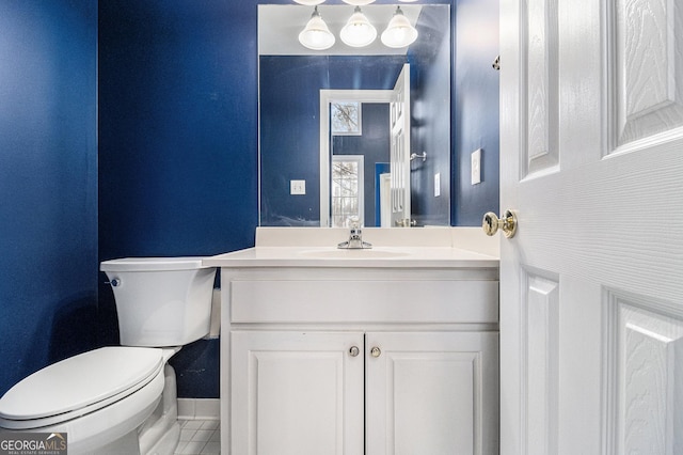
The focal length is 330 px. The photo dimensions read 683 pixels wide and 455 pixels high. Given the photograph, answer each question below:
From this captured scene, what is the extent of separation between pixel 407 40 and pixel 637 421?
1.55m

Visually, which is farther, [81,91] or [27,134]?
[81,91]

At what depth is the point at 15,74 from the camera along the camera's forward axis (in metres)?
1.21

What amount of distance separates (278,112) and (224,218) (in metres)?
0.55

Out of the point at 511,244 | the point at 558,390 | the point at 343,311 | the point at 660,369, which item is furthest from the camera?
the point at 343,311

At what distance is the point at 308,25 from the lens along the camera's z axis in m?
1.50

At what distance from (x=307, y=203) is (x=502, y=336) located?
3.26 ft

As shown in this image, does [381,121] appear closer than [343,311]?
No

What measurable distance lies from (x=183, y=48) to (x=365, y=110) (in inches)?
35.7

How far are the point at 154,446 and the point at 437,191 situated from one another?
1518 millimetres

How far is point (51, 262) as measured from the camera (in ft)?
4.42

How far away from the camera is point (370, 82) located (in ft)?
4.96

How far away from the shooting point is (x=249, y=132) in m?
1.56

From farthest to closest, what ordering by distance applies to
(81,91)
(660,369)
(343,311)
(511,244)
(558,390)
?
(81,91) > (343,311) > (511,244) > (558,390) > (660,369)

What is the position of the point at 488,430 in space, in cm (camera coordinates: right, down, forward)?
(40, 56, 92)

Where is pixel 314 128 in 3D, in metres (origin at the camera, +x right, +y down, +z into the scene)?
(-0.12, -0.45, 1.52)

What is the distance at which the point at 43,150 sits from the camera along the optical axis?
131 cm

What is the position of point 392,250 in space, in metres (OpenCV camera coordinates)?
(0.22, 0.10, 1.42)

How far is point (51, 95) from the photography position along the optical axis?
4.43 feet

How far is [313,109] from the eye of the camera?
5.01ft

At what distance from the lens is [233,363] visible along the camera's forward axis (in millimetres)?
938

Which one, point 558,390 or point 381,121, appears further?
point 381,121

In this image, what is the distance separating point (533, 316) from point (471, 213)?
72 centimetres
